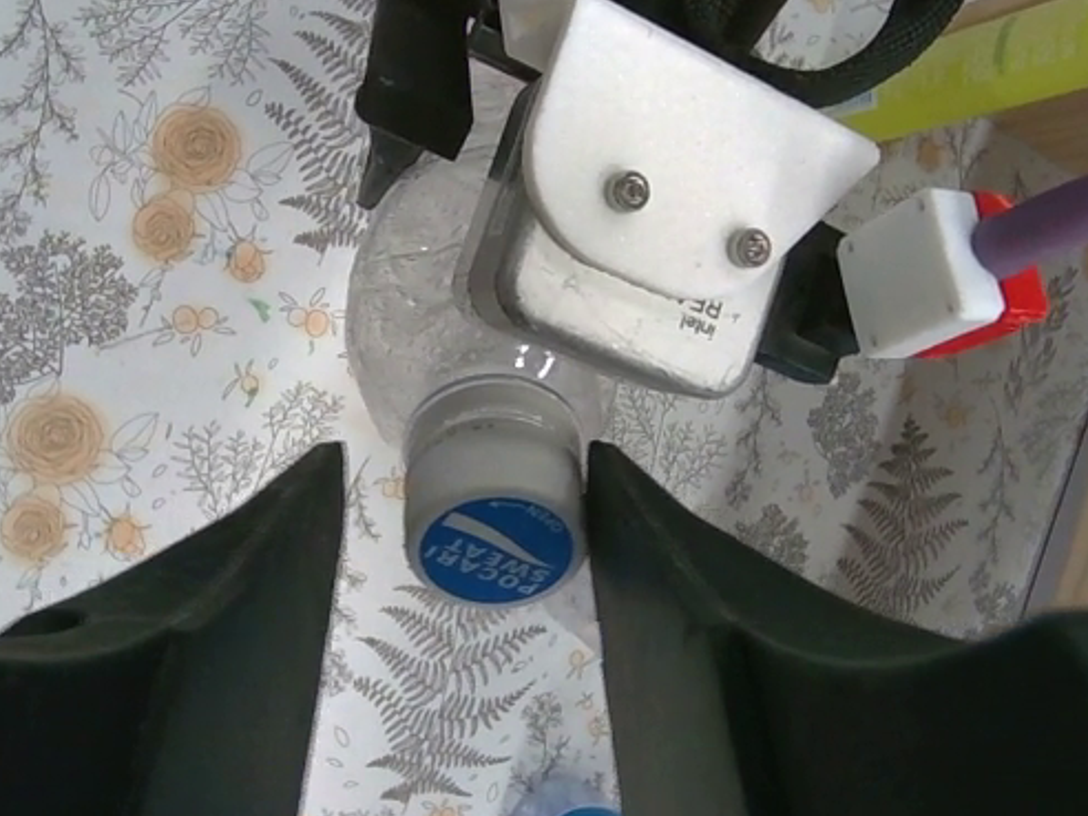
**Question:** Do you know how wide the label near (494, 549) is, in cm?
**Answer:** 2.4 centimetres

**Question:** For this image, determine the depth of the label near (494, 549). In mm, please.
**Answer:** Depth: 132 millimetres.

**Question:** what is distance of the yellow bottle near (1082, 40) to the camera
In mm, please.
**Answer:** I'd estimate 355 millimetres.

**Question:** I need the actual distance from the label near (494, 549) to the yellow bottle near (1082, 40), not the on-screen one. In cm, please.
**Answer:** I get 36.9 centimetres.

